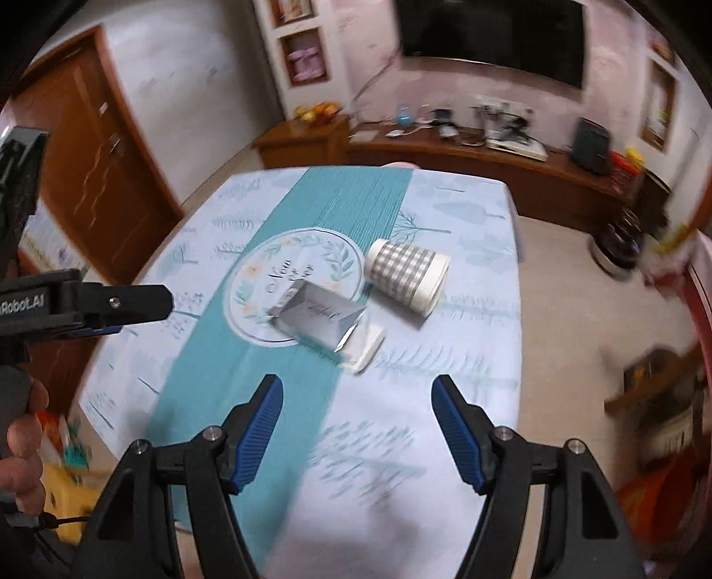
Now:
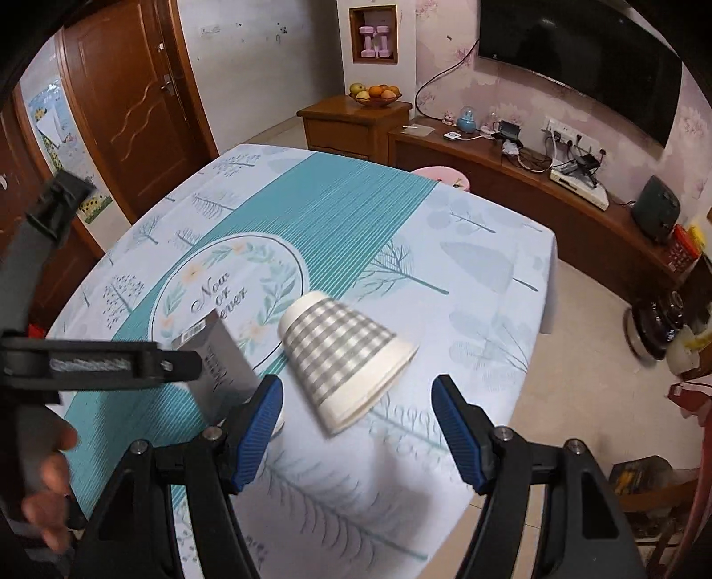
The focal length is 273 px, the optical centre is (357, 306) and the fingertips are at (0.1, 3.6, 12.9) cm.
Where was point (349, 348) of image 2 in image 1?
[413, 267]
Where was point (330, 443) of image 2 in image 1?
[421, 331]
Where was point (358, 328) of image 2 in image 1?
[413, 254]
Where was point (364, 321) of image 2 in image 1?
[414, 249]
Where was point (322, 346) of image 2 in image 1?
[397, 271]
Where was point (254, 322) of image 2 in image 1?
[330, 281]
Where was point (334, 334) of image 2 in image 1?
[401, 262]
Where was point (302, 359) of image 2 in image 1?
[387, 282]
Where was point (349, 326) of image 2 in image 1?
[407, 254]
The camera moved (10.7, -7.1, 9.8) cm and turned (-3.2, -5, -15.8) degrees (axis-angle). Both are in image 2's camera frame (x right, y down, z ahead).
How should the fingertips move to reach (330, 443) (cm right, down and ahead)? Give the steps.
In image 1: (421, 331)
Lens distortion: small
With the camera's turn undone = (421, 331) rotated by (3.2, 5, 15.8) degrees = (439, 336)
Disparity in x = 439 − 330 = 109 px
Pixels from centre = 439 − 357 = 82 px
Depth = (focal length × move right − pixels from centre × move ahead) ÷ disparity = (273 × 10.7 − 82 × 9.8) ÷ 109 = (2921.1 − 803.6) ÷ 109 = 2117.5 ÷ 109 = 19.4 cm
Right of the camera ≈ -2.1 cm
Down from the camera ≈ 10.8 cm
Offset = (right, down, depth) − fingertips = (-2.1, 10.8, 19.4) − (0.1, 3.6, 12.9) = (-2.2, 7.2, 6.5) cm
Between the fingers? no
